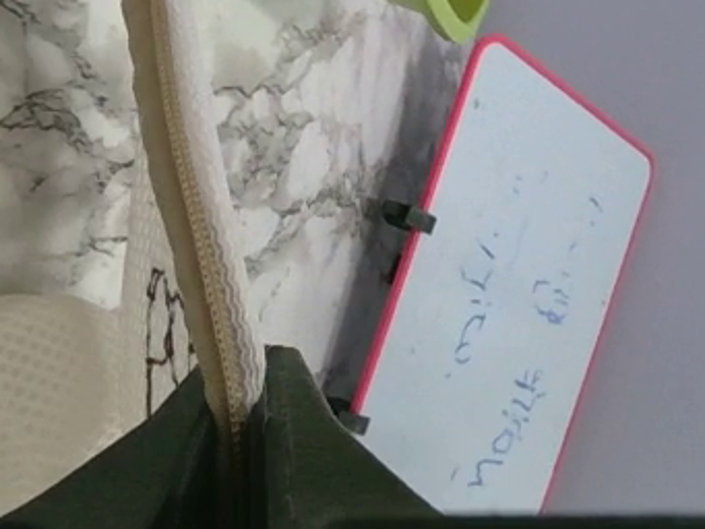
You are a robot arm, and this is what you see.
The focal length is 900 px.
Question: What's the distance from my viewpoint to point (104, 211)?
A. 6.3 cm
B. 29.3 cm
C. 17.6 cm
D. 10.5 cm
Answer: B

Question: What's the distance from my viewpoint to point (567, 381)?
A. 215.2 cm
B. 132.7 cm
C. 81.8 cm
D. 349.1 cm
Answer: C

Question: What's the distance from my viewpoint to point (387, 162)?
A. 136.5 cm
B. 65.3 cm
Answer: B

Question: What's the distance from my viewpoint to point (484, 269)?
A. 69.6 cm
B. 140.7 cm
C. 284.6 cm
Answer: A

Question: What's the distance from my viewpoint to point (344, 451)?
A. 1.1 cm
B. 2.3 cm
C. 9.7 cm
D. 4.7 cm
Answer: C

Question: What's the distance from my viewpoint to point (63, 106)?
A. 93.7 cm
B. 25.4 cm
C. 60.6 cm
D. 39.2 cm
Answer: B

